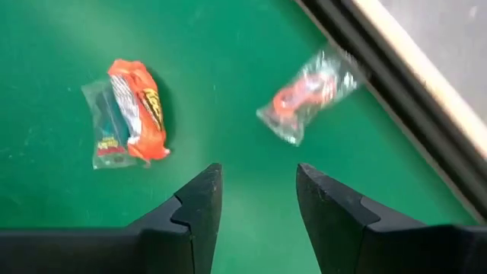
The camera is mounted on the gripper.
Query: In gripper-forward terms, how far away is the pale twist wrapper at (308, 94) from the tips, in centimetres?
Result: about 8.1 cm
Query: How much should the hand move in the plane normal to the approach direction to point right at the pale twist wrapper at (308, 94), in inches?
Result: 1.5 in right and 0.8 in up
